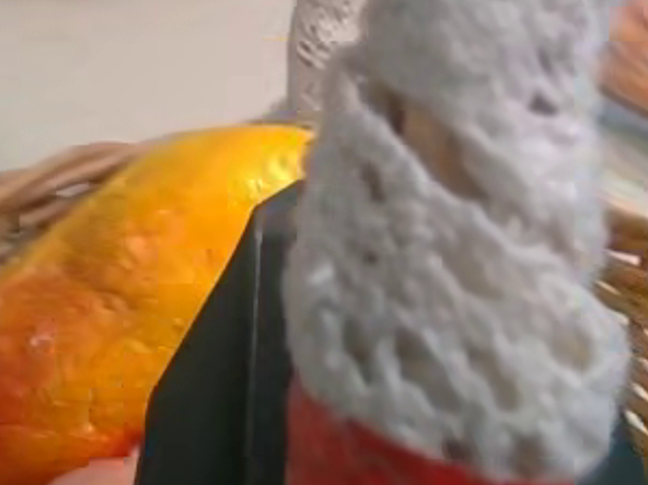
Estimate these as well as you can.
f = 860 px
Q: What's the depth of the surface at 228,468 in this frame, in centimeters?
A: 6.4 cm
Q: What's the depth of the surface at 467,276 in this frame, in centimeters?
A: 5.5 cm
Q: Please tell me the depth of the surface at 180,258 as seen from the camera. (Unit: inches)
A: 6.4 in
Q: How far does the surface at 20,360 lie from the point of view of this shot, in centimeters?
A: 15.3 cm
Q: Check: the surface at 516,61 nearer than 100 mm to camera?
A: Yep
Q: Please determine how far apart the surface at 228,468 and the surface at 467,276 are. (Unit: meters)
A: 0.024 m
